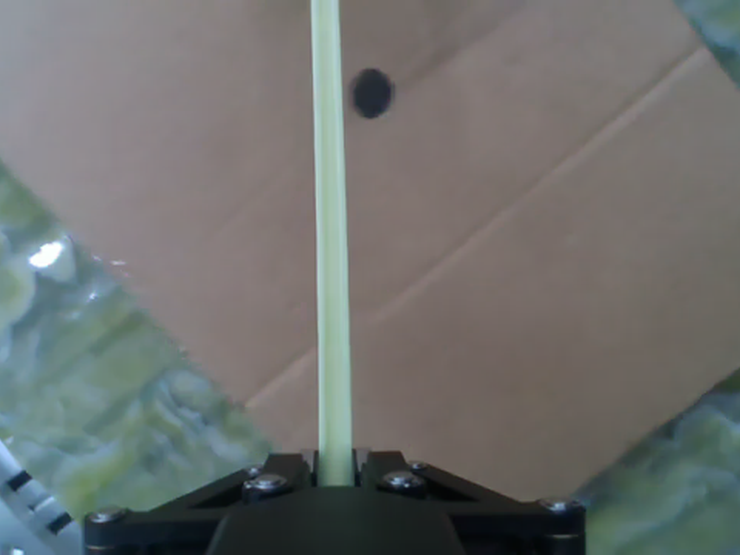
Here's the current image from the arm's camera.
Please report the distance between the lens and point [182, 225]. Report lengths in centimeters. About 37.7 cm
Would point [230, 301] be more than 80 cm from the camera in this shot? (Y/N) N
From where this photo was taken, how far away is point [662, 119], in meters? About 0.388 m
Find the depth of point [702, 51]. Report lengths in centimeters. About 38.2 cm
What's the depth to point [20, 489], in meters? About 0.463 m
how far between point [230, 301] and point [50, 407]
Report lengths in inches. About 6.2 in
